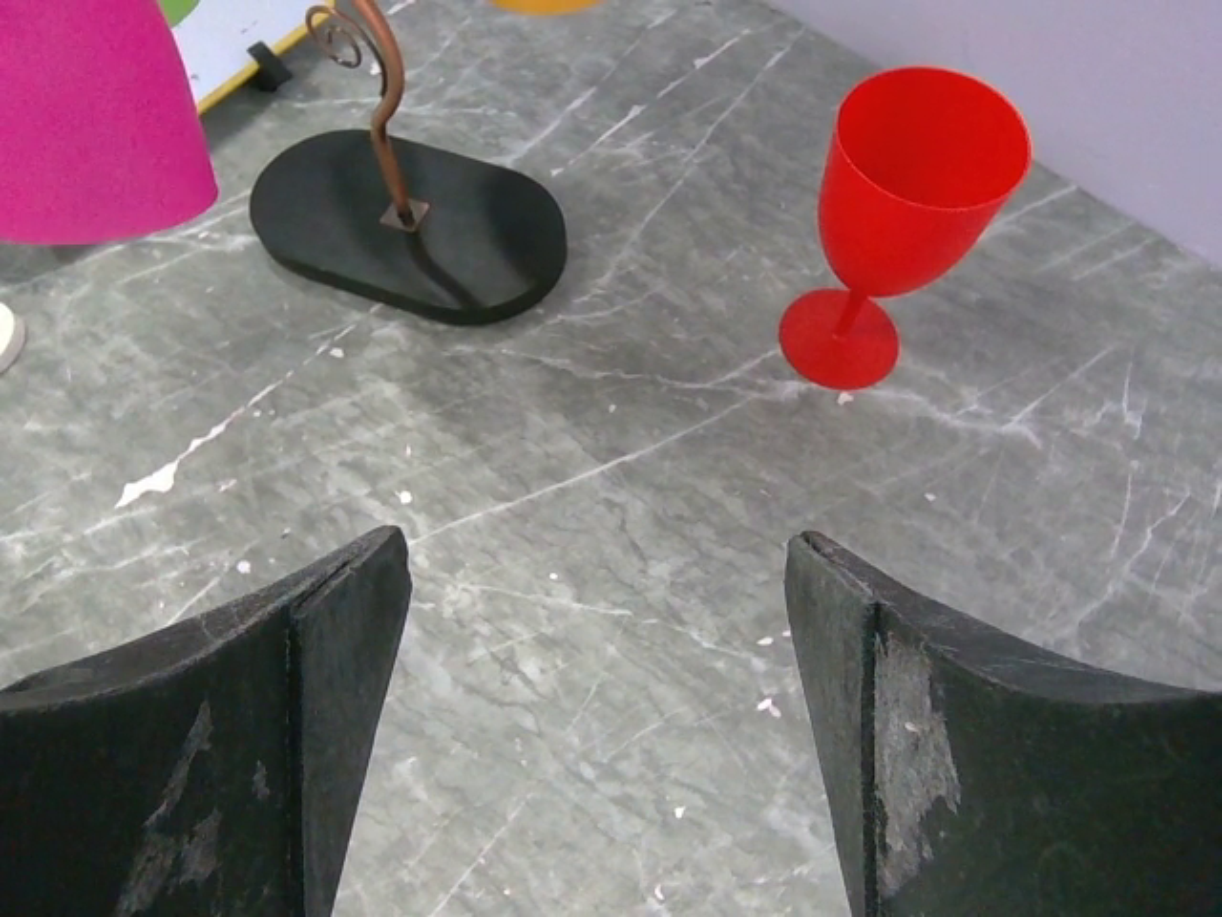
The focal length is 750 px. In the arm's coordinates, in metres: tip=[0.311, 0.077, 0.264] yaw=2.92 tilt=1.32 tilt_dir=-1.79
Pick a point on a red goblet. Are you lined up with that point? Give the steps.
Red goblet: pixel (930, 148)
Where the gripper would land if lowered straight down: (622, 700)
Error right in the image ~ 0.149 m
Error up in the image ~ 0.238 m
Image right, in the arm's axes = (cos(yaw), sin(yaw)) = (cos(2.92), sin(2.92)) = (-0.976, 0.220)
Image up, in the arm's axes = (-sin(yaw), cos(yaw)) = (-0.220, -0.976)
Move = error right * image right + error up * image up = 0.149 * (-0.976, 0.220) + 0.238 * (-0.220, -0.976) = (-0.198, -0.200) m
New position = tip + move = (0.311, 0.077) + (-0.198, -0.200) = (0.113, -0.123) m
Length of the move = sqrt((-0.198)**2 + (-0.200)**2) = 0.281 m
Lined up (within 0.02 m)? 0.281 >= 0.02, so no
